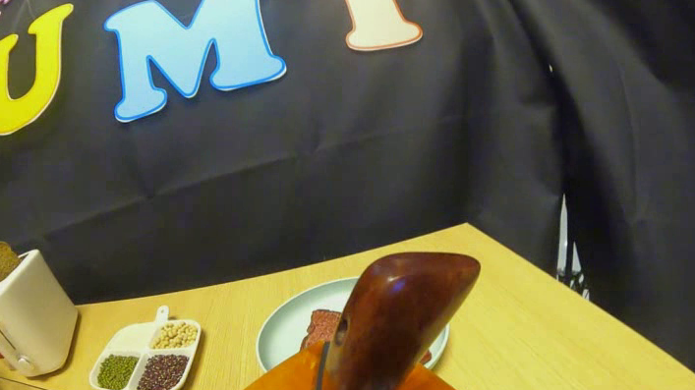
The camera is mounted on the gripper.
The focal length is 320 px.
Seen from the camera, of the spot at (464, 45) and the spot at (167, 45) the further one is the spot at (464, 45).
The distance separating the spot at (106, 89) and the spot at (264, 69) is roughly 322 millimetres.
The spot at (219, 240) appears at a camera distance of 559 millimetres.
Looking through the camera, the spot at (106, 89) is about 450 millimetres away.
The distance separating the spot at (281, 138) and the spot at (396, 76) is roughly 256 millimetres.
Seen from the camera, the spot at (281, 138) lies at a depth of 557 millimetres.
